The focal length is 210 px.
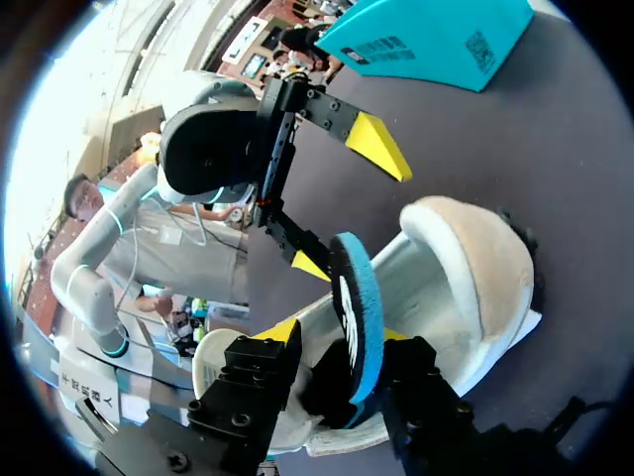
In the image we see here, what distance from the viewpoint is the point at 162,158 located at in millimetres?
97

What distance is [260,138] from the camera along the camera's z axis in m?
0.136

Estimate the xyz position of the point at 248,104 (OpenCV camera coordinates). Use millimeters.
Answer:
(-69, -117, 137)

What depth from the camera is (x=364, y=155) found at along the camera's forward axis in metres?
0.099

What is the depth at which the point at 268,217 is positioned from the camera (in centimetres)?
17.9

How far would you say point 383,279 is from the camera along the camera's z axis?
0.113 metres

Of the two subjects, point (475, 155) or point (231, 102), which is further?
point (475, 155)

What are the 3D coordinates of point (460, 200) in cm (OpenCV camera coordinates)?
(11.6, -3.9, 15.8)

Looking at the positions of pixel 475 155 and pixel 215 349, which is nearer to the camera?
pixel 215 349

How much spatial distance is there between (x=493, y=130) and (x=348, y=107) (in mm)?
157

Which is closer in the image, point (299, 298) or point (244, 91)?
point (244, 91)

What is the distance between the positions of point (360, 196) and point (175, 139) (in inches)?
9.06

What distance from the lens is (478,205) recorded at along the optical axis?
0.142 meters

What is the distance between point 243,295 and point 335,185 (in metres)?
0.698

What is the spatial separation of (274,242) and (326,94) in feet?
1.375

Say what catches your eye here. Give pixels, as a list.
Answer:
- insole (354, 298)

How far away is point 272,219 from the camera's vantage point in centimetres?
17.7

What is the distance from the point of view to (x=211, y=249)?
744 mm
